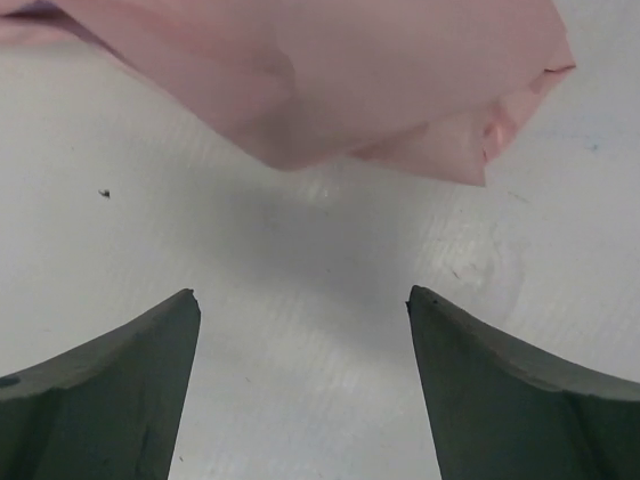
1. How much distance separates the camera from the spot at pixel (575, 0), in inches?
7.2 in.
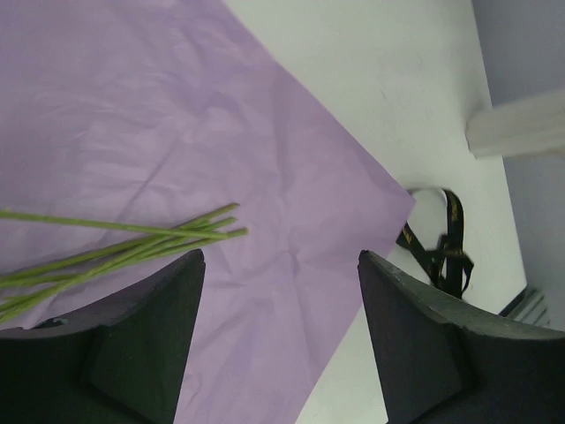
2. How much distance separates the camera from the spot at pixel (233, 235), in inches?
13.3 in.
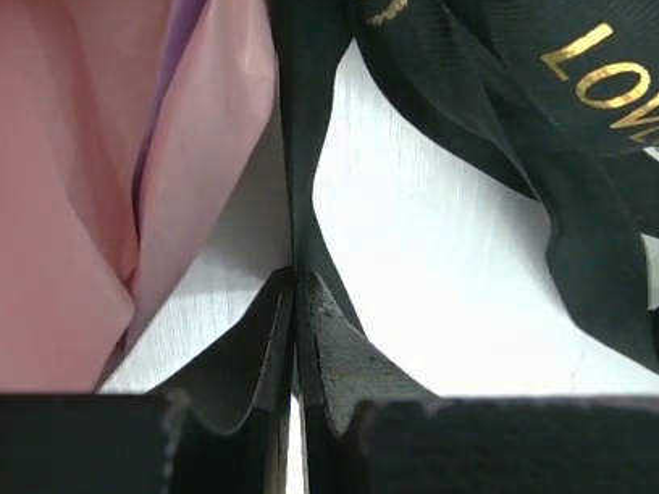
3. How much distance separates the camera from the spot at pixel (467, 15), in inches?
4.4 in.
